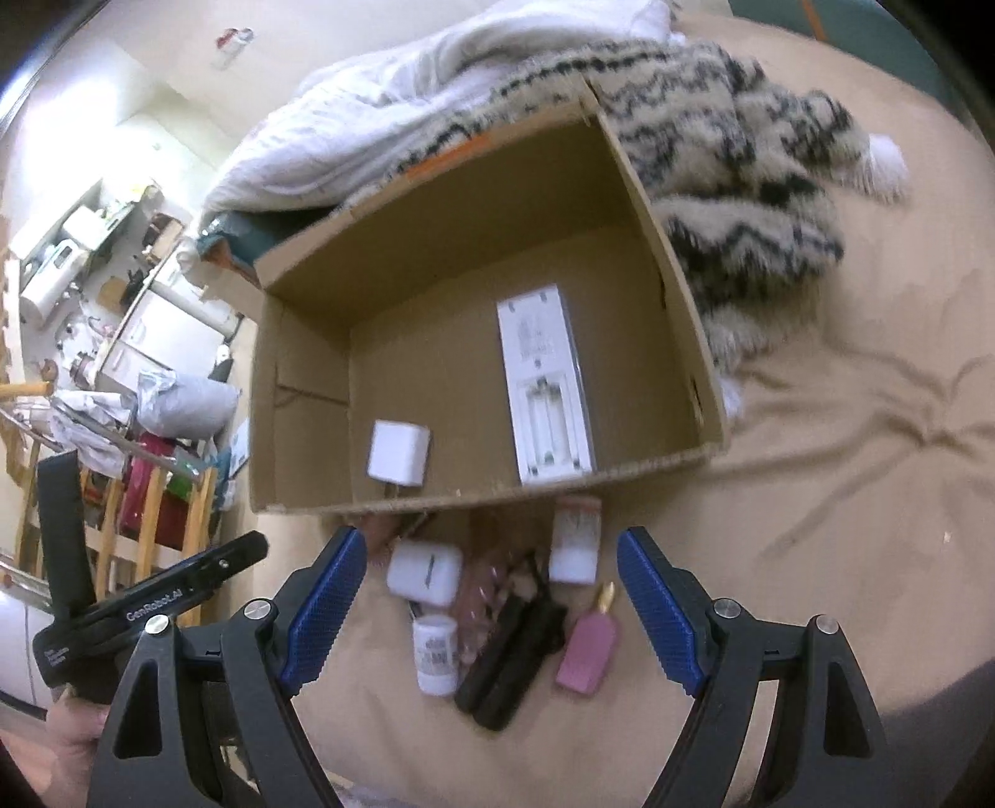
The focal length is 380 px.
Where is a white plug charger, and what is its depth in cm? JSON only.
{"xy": [398, 460], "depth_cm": 26.4}
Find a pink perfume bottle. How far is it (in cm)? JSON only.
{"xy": [587, 646], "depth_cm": 17.2}
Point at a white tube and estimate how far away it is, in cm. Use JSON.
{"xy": [576, 541], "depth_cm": 19.4}
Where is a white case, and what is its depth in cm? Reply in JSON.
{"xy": [425, 572], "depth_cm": 22.9}
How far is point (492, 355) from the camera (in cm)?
27.0
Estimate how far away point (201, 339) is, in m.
2.076
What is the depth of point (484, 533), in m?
0.238
